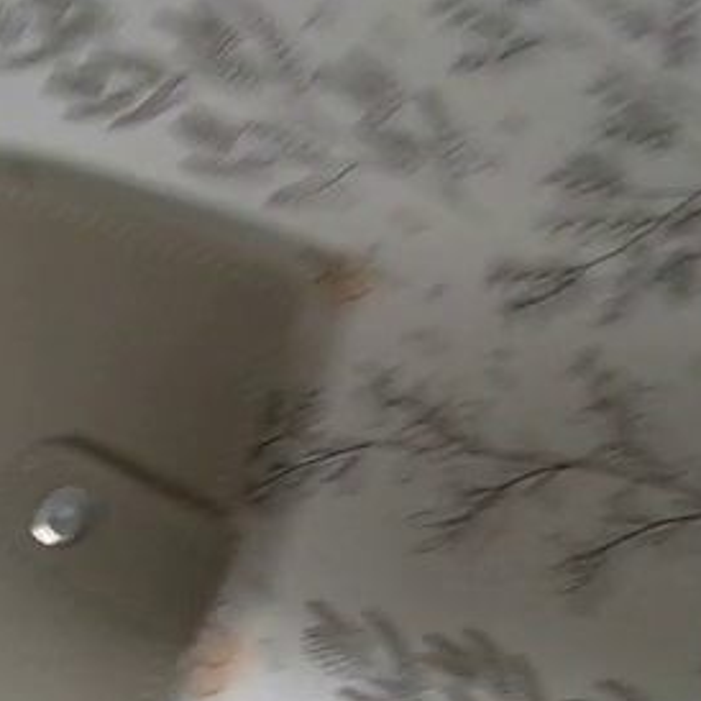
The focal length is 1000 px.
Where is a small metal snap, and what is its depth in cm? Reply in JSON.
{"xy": [65, 515], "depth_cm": 18.0}
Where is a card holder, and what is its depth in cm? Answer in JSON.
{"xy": [1, 535], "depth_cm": 18.1}
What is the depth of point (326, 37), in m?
0.194
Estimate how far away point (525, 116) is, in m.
0.190
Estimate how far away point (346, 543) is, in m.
0.185
